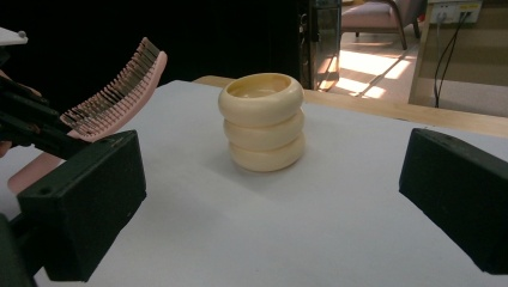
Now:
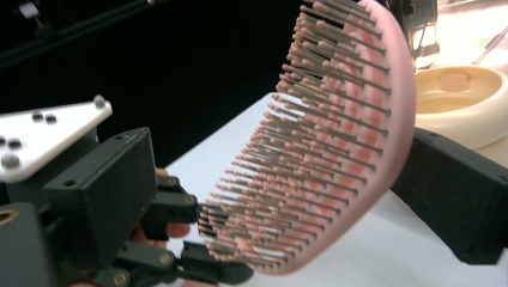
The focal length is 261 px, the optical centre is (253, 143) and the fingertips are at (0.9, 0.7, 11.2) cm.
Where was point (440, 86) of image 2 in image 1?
[272, 87]
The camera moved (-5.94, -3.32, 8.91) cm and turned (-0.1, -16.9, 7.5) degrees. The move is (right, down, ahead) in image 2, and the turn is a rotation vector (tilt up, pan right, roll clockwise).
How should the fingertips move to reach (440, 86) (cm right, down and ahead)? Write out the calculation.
Same point in image 1: (272, 87)
Lens distortion: small
Corrected for the turn = (272, 87) rotated by (0.1, 16.9, -7.5) degrees = (345, 76)
Shift in x = 345 - 440 = -95 px
Pixels from centre = 345 - 253 = 92 px
Depth = (focal length * move right - pixels from centre * move ahead) / shift = (261 * (-5.94) - 92 * 8.91) / (-95) = (-1550.34 - 819.72) / (-95) = -2370.06 / (-95) = 24.9 cm
Right of the camera ≈ 18.0 cm
Down from the camera ≈ -5.5 cm
Offset = (right, down, depth) - fingertips = (18.0, -5.5, 24.9) - (0.9, 0.7, 11.2) = (17.1, -6.2, 13.7) cm
Would the fingertips close on that exact spot? no
